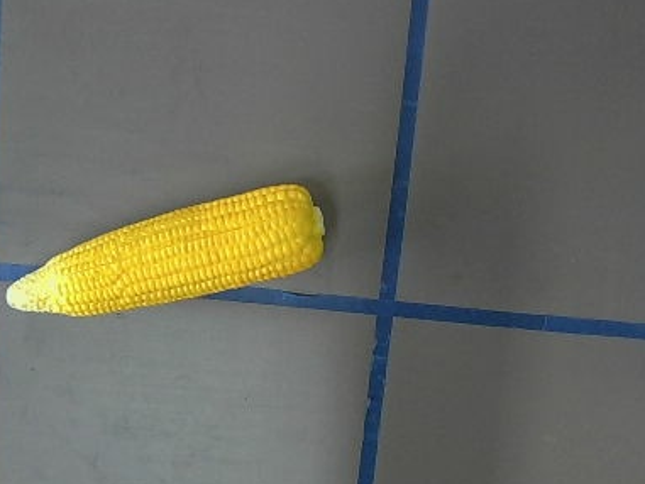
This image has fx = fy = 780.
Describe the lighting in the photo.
Dim and uneven, with soft shadows
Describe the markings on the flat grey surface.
Crossing blue lines
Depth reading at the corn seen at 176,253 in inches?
16.7 inches.
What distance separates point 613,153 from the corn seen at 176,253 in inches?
10.2 inches.
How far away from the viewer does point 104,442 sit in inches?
18.8 inches.
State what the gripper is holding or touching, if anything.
No gripper is visible, and nothing is seen being held.
